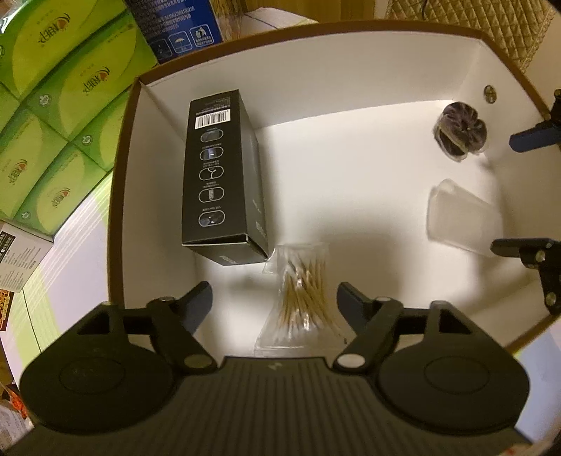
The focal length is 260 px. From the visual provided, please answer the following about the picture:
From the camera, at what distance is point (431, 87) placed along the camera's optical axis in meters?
0.227

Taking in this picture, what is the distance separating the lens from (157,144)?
190 millimetres

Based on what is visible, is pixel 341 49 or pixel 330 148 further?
pixel 330 148

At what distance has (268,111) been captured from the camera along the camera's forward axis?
0.244m

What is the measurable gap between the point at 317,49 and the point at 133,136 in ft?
0.524

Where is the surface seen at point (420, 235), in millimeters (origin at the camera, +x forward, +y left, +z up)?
(209, -132, -12)

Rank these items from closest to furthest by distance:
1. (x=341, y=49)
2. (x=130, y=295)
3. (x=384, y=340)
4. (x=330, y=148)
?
(x=384, y=340)
(x=130, y=295)
(x=341, y=49)
(x=330, y=148)

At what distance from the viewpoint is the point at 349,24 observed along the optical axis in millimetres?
157

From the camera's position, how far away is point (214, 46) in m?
0.164

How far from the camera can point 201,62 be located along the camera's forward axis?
6.85 inches

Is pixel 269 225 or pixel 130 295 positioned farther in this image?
pixel 269 225

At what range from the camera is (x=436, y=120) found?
0.243 meters

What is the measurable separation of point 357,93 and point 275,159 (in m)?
0.111

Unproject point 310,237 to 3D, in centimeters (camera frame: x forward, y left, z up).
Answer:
(22.4, -3.1, -1.3)

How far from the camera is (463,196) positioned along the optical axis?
0.700 feet

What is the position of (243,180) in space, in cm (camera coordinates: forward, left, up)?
(16.3, 2.0, 2.6)

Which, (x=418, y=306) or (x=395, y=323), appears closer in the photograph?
(x=395, y=323)

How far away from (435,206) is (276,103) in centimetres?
18.2

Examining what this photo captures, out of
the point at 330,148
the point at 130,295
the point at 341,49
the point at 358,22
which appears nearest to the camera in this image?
the point at 130,295

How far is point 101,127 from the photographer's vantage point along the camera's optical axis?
232 millimetres

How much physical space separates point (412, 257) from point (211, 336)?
0.188 meters

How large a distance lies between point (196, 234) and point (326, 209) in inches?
4.83
